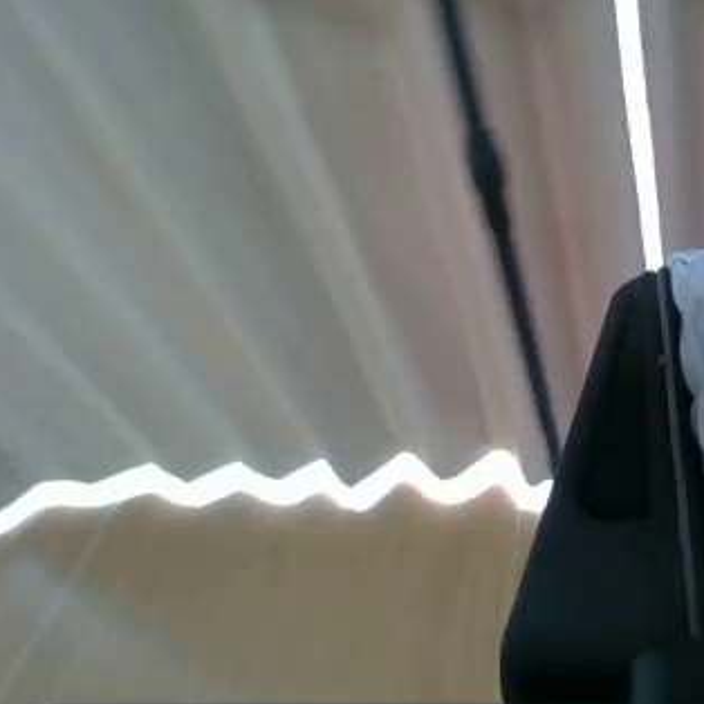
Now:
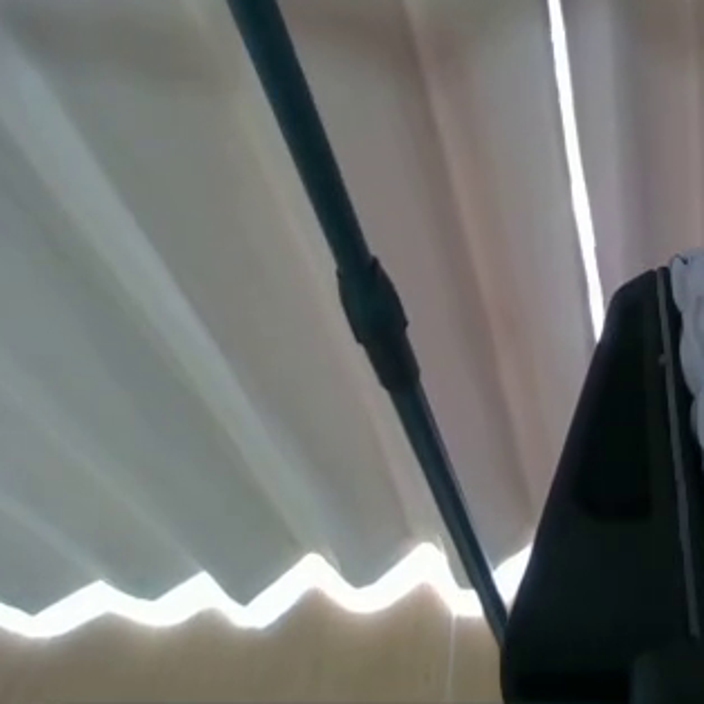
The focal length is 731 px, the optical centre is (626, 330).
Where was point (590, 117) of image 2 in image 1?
[651, 67]
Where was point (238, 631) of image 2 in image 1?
[342, 513]
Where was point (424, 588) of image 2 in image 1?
[496, 489]
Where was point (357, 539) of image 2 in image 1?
[444, 438]
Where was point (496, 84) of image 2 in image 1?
[580, 38]
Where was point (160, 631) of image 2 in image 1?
[279, 509]
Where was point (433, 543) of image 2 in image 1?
[506, 448]
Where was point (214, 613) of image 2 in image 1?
[323, 497]
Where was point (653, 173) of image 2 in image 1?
[700, 116]
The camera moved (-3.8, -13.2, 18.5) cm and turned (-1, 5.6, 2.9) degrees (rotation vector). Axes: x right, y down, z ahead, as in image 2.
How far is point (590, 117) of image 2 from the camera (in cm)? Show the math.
In image 1: (651, 67)
Lens distortion: small
Without the rotation = (651, 67) rotated by (1, -5.6, -2.9) degrees = (566, 53)
Shift in y = 53 - 117 = -64 px
Pixels from centre = 53 - 330 = -277 px
Depth = (focal length * move down - pixels from centre * move ahead) / shift = (731 * (-13.2) - (-277) * 18.5) / (-64) = (-9649.2 - (-5124.5)) / (-64) = -4524.7 / (-64) = 70.7 cm
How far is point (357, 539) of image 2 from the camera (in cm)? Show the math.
In image 1: (444, 438)
Lens distortion: small
Without the rotation = (444, 438) rotated by (1, -5.6, -2.9) degrees = (372, 439)
Shift in y = 439 - 539 = -100 px
Pixels from centre = 439 - 330 = 109 px
Depth = (focal length * move down - pixels from centre * move ahead) / shift = (731 * (-13.2) - 109 * 18.5) / (-100) = (-9649.2 - 2016.5) / (-100) = -11665.7 / (-100) = 116.7 cm
